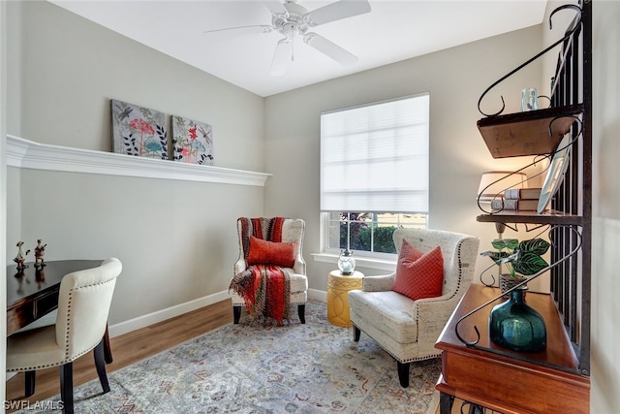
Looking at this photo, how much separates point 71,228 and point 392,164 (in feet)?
10.2

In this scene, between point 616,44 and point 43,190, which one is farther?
point 43,190

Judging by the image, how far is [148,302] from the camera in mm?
3016

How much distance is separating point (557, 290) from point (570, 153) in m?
0.64

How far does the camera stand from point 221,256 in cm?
377

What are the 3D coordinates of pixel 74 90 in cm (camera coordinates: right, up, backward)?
(-197, 97, -248)

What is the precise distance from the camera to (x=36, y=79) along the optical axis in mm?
2279

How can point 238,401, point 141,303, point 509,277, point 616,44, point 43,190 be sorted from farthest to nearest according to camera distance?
point 141,303, point 43,190, point 238,401, point 509,277, point 616,44

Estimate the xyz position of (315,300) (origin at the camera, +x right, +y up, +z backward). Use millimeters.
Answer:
(68, -1194, -3814)

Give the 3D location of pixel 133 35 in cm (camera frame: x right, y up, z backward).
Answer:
(-166, 161, -279)

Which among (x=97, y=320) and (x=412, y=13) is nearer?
(x=97, y=320)

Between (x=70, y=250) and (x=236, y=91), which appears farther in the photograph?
(x=236, y=91)

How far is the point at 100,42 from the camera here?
263cm

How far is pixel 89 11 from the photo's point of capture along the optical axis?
2.44 meters

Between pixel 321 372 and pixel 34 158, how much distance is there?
268cm

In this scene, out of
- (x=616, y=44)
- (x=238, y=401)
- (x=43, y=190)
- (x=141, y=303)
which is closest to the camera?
(x=616, y=44)

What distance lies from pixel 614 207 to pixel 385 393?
1.72 m

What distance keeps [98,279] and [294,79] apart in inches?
119

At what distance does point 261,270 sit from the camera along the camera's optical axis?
3.05 m

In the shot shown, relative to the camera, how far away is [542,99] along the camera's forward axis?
2488mm

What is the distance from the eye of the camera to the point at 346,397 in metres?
1.92

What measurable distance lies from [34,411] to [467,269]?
9.43ft

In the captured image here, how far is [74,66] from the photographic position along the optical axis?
97.8 inches
